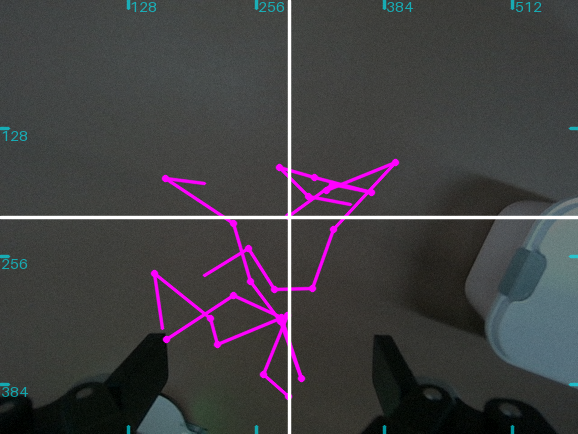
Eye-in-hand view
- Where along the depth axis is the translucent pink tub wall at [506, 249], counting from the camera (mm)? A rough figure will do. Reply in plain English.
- The depth is 487 mm.
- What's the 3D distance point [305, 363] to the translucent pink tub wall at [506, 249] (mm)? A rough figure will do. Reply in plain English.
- My estimate is 385 mm.
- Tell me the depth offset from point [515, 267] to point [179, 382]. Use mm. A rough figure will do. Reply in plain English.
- 227 mm behind.
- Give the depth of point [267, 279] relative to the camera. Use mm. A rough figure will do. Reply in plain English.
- Close to 612 mm.
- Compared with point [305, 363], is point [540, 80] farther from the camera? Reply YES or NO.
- NO
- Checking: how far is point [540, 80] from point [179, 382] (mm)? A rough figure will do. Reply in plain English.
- 800 mm or so.
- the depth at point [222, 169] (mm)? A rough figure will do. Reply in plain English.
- The camera is 577 mm from point [222, 169].
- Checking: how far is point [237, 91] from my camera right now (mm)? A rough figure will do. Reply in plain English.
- The camera is 552 mm from point [237, 91].
